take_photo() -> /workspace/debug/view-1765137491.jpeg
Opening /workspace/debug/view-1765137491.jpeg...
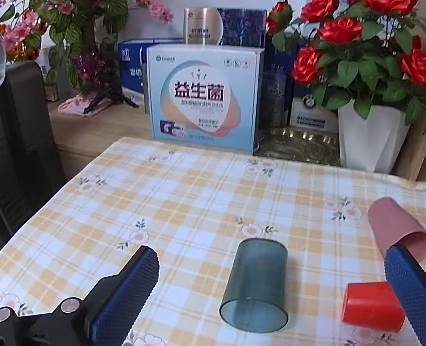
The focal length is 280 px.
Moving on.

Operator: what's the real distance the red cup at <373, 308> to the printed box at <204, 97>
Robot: Approximately 0.541 m
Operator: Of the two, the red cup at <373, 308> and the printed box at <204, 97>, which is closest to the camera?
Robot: The red cup
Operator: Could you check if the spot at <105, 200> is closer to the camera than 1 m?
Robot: Yes
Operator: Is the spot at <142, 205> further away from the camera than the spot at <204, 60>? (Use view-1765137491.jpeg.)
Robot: No
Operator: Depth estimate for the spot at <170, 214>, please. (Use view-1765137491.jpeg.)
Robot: Approximately 0.443 m
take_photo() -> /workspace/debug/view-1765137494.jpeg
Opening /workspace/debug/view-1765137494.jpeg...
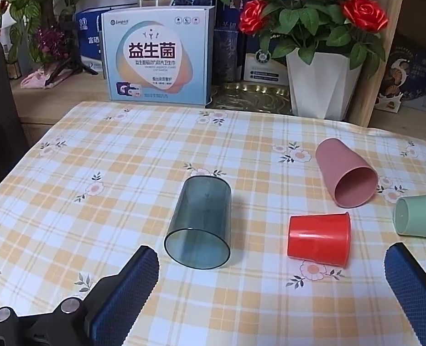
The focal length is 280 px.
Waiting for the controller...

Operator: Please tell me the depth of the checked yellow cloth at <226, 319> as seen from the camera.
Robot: Approximately 0.257 m
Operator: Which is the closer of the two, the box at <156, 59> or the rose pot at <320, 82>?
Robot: The rose pot
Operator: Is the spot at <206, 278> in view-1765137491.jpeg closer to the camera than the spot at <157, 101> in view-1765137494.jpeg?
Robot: Yes
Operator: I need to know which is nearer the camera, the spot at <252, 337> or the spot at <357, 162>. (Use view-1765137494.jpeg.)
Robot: The spot at <252, 337>
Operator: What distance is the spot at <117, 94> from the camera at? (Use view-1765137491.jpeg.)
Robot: Approximately 0.940 m
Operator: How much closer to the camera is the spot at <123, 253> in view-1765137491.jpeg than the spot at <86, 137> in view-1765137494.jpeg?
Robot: 0.144 m
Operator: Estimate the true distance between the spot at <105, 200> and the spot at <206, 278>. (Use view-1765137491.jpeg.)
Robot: Approximately 0.239 m
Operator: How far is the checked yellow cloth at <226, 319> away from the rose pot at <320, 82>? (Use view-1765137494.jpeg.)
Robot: Approximately 0.449 m
